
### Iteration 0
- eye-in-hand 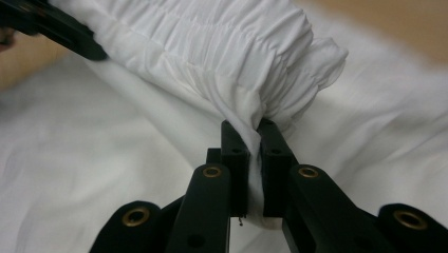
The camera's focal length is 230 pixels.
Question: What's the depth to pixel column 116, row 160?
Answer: 23.2 centimeters.

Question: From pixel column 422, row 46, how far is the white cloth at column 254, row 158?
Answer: 31.5 centimeters.

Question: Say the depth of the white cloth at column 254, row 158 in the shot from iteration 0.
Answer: 8.3 centimeters.

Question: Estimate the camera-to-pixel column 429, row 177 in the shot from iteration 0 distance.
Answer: 19.2 centimeters.


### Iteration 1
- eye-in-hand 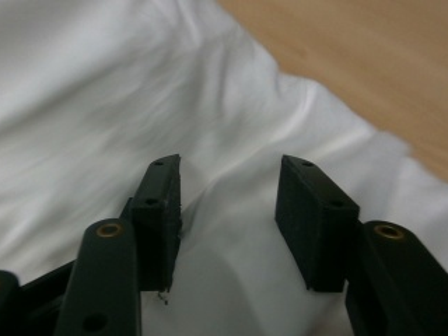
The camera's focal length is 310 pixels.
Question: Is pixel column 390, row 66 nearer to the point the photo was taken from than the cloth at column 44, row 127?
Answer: No.

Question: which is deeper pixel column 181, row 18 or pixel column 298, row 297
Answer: Pixel column 181, row 18.

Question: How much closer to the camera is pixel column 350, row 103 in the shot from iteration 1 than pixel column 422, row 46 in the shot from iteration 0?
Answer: 10.2 centimeters.

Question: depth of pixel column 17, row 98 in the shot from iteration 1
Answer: 15.1 centimeters.

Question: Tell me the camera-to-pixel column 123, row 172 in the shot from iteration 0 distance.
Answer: 22.3 centimeters.

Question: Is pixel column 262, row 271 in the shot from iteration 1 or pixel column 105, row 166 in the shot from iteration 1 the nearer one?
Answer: Pixel column 262, row 271 in the shot from iteration 1.

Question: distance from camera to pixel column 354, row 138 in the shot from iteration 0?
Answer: 21.9 centimeters.

